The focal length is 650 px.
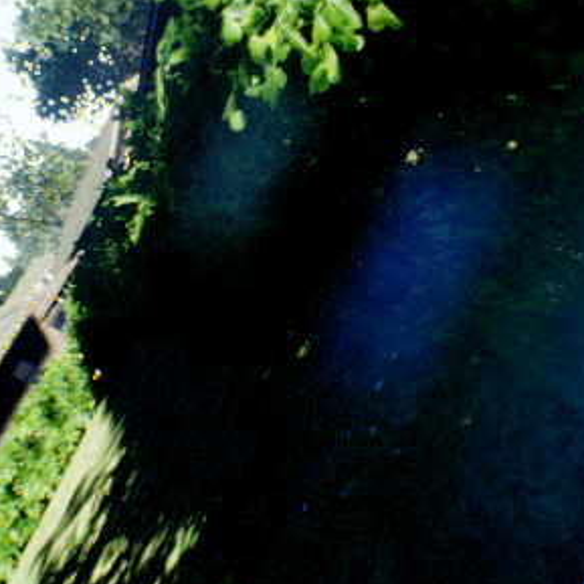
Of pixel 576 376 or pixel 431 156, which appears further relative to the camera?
pixel 576 376

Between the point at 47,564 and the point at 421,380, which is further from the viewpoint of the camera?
the point at 47,564

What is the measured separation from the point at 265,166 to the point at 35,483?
73.8 ft

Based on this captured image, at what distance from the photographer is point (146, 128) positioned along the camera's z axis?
4.33m

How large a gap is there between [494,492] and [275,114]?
2.69 m

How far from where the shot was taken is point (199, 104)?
9.93 ft

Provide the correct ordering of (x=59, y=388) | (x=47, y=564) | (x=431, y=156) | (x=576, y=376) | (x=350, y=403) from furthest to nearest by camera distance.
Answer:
(x=59, y=388), (x=47, y=564), (x=350, y=403), (x=576, y=376), (x=431, y=156)

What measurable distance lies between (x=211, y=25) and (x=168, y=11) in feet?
51.1

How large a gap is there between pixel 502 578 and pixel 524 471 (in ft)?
1.98

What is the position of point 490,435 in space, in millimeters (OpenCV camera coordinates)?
(1335, 932, 4453)

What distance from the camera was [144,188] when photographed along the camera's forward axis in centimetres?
534

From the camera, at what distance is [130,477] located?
14.3m

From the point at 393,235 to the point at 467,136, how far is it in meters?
1.39

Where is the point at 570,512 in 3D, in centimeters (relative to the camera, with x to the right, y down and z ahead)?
(152, 117, 363)

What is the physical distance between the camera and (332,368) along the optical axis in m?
7.45

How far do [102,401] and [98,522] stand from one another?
1125 cm

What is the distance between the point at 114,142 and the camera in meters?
36.7

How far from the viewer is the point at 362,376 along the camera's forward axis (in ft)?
21.9

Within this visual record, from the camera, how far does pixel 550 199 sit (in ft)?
7.90

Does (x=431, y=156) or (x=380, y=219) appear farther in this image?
(x=380, y=219)

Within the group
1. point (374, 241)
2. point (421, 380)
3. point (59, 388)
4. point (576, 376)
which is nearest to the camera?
point (374, 241)

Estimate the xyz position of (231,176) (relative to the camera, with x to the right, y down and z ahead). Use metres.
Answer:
(-0.36, -0.70, 3.79)

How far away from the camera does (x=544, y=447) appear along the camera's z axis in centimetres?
401
